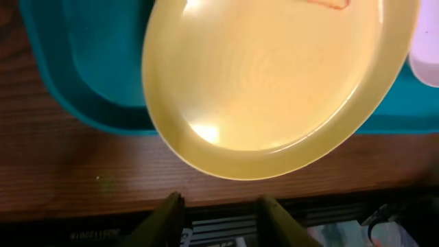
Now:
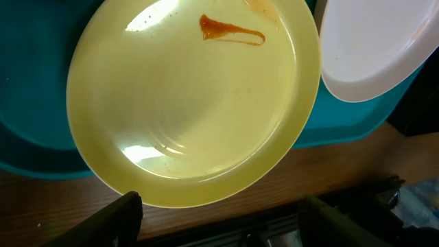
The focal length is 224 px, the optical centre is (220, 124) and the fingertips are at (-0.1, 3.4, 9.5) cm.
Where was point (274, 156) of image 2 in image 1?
[333, 138]
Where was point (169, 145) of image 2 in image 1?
[228, 114]
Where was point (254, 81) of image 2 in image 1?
[328, 52]
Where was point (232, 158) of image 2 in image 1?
[287, 136]
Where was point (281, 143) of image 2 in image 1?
[344, 125]
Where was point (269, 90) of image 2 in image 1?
[341, 64]
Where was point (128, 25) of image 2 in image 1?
out of view
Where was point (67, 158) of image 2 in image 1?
[130, 116]
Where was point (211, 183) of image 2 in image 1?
[262, 159]
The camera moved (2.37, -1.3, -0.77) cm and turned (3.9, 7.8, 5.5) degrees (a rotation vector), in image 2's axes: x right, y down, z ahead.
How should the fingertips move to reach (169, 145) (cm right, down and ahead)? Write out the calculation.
Match in image 1: (228, 114)
Lens distortion: small
With the camera's turn undone = (228, 114) rotated by (-3.9, -7.8, -5.5) degrees = (197, 130)
Shift in x = 197 - 169 = 28 px
Pixels from centre = 197 - 220 = -23 px
Depth = (focal length × move right - pixels from centre × move ahead) / shift = (224 × 2.37 - (-23) × (-0.77)) / 28 = (530.88 - 17.71) / 28 = 513.17 / 28 = 18.3 cm
Right of the camera = (x - centre x) × depth / focal length = (169 - 220) × 18.3 / 224 = -4.2 cm
Down from the camera = (y - centre y) × depth / focal length = (145 - 124) × 18.3 / 224 = 1.7 cm
From the fingertips = (right, down, depth) - fingertips = (-4.2, 1.7, 18.3) - (-0.1, 3.4, 9.5) = (-4.1, -1.7, 8.8) cm
Is that point where the fingertips would close? no
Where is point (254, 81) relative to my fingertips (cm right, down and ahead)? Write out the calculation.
Match in image 1: (328, 52)
Lens distortion: small
With the camera's turn undone = (328, 52) rotated by (-3.9, -7.8, -5.5) degrees = (285, 64)
Shift in x = 285 - 254 = 31 px
Pixels from centre = 285 - 220 = 65 px
Depth = (focal length × move right - pixels from centre × move ahead) / shift = (224 × 2.37 - 65 × (-0.77)) / 31 = (530.88 - (-50.05)) / 31 = 580.93 / 31 = 18.7 cm
Right of the camera = (x - centre x) × depth / focal length = (254 - 220) × 18.7 / 224 = 2.8 cm
Down from the camera = (y - centre y) × depth / focal length = (81 - 124) × 18.7 / 224 = -3.6 cm
From the fingertips = (right, down, depth) - fingertips = (2.8, -3.6, 18.7) - (-0.1, 3.4, 9.5) = (2.9, -7.0, 9.2) cm
Is that point where the fingertips would close? no
